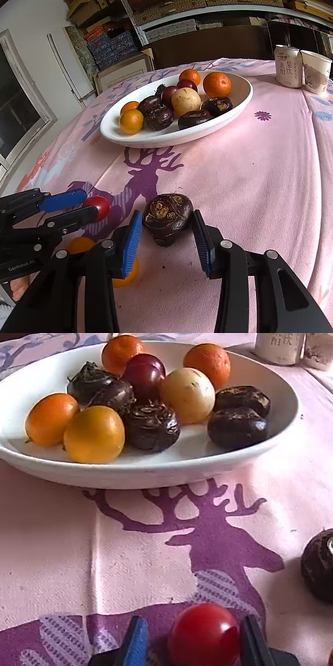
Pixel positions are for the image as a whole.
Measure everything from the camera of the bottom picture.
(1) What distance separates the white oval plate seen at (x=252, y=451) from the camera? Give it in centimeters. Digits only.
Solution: 17.7
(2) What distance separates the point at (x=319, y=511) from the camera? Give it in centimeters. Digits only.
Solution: 19.8
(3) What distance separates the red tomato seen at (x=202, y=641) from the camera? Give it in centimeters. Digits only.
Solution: 10.8
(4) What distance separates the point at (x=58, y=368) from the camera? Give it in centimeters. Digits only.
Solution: 31.6
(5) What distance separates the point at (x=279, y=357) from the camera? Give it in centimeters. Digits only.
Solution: 40.2
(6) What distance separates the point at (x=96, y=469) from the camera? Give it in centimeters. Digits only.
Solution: 16.0
